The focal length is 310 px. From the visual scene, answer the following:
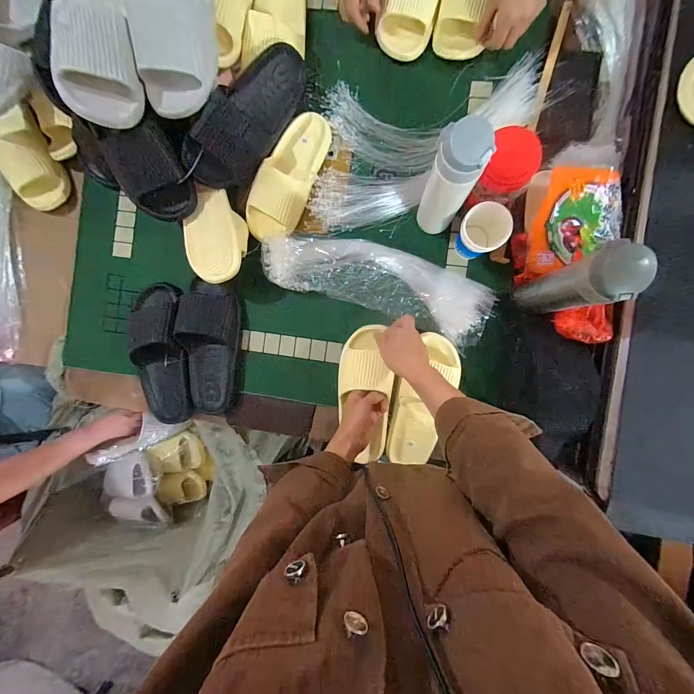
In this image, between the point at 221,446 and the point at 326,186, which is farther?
the point at 221,446

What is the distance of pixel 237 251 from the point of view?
1.717ft

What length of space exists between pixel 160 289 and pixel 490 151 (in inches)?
23.08

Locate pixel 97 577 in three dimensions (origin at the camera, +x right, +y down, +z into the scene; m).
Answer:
(-0.619, 0.572, 0.773)

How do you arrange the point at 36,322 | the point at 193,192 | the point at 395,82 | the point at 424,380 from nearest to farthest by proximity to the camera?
the point at 424,380 < the point at 193,192 < the point at 395,82 < the point at 36,322

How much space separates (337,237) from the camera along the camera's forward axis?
598 mm

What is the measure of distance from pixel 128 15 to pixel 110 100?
127mm

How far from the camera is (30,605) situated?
1586 mm

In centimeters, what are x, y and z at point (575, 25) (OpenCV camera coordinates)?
(41.1, -57.7, 56.0)

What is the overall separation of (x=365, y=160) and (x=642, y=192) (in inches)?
17.73

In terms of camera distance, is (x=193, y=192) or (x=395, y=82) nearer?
(x=193, y=192)

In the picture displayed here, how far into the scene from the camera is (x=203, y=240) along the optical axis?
55.5cm

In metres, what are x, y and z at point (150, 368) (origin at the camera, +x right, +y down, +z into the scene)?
(-0.378, 0.042, 0.599)

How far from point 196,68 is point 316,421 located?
611 millimetres

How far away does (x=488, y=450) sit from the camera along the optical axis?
30.6cm

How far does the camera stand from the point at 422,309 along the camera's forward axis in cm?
57.7

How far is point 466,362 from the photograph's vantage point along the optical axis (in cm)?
61.8

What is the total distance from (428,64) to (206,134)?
0.445 meters

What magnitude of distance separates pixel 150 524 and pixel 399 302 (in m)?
0.848

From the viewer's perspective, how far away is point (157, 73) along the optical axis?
0.467 metres

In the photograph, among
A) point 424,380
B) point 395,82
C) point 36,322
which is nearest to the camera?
point 424,380

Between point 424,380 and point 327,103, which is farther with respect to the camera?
point 327,103

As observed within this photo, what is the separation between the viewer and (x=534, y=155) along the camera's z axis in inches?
17.74
